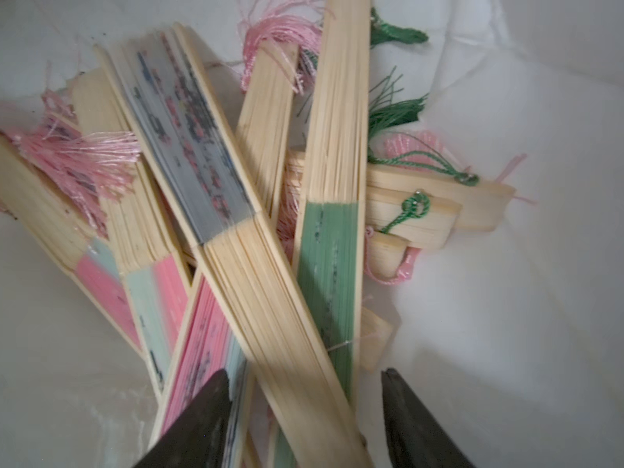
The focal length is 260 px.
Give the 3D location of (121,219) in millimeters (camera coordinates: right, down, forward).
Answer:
(-85, -6, 114)

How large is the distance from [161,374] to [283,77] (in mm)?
134

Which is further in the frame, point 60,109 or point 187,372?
point 60,109

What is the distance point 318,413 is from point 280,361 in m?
0.020

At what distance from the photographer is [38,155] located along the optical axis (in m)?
0.125

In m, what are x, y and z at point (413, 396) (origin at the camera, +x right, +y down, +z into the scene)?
(0.031, 0.046, 0.080)

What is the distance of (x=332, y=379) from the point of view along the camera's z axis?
9.0 centimetres

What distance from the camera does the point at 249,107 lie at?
12.5cm

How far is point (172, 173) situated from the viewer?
103 mm

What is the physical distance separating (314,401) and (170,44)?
5.94 inches

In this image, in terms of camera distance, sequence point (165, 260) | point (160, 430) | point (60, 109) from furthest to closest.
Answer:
point (60, 109) > point (165, 260) > point (160, 430)

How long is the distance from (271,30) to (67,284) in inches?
6.68

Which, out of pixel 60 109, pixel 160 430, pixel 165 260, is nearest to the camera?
pixel 160 430

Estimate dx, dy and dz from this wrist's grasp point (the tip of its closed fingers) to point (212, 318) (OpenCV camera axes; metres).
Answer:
(-0.037, -0.020, 0.005)

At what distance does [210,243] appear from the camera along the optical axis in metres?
0.097

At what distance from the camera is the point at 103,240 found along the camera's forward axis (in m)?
0.121

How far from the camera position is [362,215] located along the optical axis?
0.360 feet

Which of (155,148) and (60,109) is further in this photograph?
(60,109)

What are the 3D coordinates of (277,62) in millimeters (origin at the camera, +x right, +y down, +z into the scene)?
(-18, -80, 131)

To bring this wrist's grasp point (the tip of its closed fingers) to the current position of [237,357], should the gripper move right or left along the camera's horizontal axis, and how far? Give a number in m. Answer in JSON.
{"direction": "left", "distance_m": 0.026}

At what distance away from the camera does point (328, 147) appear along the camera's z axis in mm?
116

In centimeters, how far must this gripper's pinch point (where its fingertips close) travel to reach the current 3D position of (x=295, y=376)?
0.8

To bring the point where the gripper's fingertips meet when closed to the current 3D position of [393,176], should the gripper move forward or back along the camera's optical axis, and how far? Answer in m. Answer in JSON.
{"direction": "forward", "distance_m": 0.021}

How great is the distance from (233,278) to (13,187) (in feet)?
0.433

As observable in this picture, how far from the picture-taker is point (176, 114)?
11.0 centimetres

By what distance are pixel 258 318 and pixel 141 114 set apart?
3.63 inches

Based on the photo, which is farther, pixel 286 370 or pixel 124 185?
pixel 124 185
